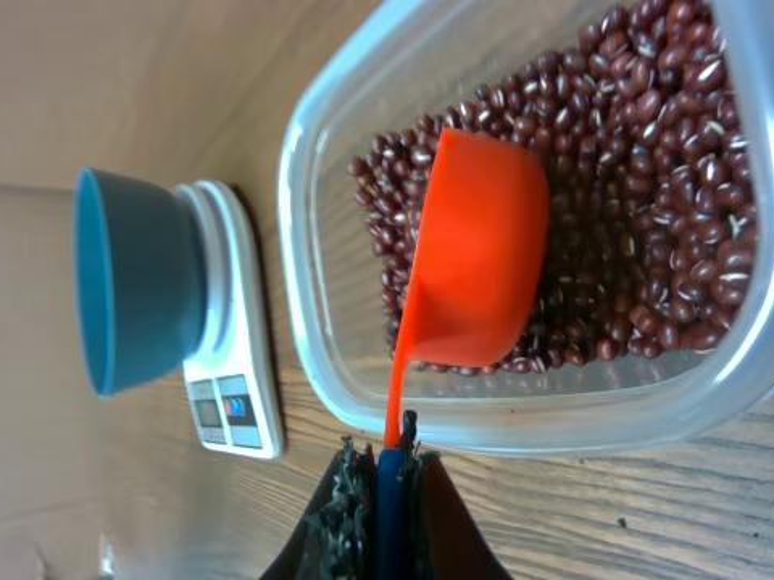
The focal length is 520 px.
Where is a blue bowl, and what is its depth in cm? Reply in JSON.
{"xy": [137, 236], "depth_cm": 32.9}
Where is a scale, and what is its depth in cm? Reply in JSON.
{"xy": [226, 369], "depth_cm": 39.5}
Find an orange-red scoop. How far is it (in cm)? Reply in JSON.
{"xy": [484, 210], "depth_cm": 12.5}
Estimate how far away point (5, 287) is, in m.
0.98
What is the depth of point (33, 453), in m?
0.98
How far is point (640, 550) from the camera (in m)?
0.17
